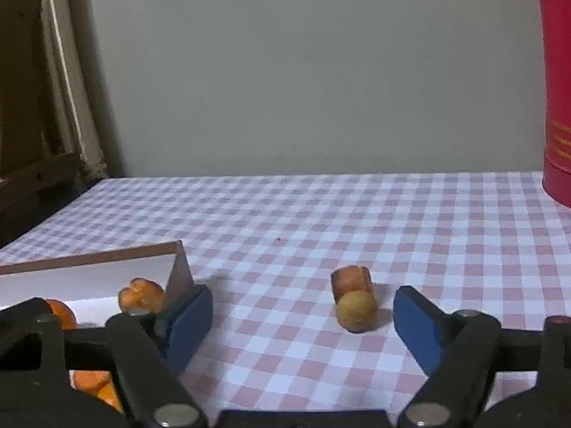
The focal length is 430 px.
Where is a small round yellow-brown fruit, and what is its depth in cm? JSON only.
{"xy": [357, 309], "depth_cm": 25.4}
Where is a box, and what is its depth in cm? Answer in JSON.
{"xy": [86, 283], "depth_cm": 32.6}
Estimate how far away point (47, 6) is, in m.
0.603
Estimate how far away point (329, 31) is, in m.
0.508
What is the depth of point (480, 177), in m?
0.450
